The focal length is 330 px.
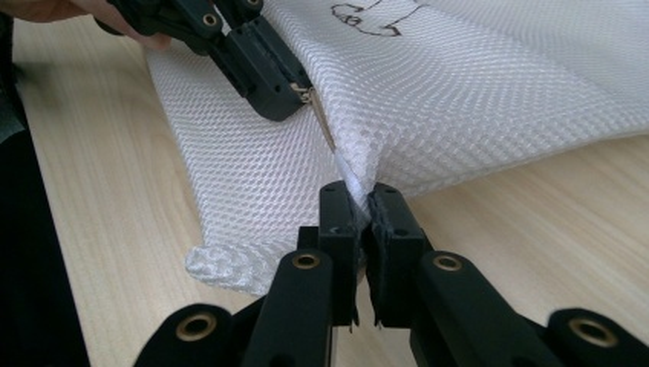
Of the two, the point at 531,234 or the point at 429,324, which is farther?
the point at 531,234

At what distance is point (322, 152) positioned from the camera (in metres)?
0.14

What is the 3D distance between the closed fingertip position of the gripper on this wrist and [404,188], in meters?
0.02

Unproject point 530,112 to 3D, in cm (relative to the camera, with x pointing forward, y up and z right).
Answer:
(13.5, 3.0, 8.5)

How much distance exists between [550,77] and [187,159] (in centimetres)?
18.6

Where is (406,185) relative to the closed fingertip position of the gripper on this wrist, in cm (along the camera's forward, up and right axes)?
(0.8, 0.8, 2.1)

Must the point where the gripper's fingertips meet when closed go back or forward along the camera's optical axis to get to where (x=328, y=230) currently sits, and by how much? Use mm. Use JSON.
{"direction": "back", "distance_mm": 37}

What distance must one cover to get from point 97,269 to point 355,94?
0.512ft

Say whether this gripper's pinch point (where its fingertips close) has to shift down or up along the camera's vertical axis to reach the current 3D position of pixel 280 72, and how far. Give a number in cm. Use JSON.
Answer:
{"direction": "up", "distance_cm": 5.3}

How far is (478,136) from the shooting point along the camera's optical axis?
0.391ft

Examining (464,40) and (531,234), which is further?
(464,40)

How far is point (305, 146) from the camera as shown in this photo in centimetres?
14.5

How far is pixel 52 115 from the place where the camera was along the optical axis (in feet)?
0.75

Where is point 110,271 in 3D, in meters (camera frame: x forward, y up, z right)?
(0.166, -0.044, -0.107)

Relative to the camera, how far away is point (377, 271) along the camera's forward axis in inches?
3.11

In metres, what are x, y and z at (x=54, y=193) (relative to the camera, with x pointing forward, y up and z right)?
(0.195, -0.005, -0.159)

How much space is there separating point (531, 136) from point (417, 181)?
50 mm

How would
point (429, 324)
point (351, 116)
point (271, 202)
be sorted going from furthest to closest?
point (271, 202), point (351, 116), point (429, 324)

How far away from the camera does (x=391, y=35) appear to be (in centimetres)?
19.6

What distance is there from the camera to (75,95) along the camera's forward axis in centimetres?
23.8

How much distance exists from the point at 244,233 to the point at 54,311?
115 mm

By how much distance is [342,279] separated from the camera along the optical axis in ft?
0.24

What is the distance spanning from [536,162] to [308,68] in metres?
0.13

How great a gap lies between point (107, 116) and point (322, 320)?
0.23 m

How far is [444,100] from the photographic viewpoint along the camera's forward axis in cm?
13.5

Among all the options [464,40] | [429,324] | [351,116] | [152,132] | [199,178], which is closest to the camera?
[429,324]

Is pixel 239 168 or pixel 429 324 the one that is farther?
pixel 239 168
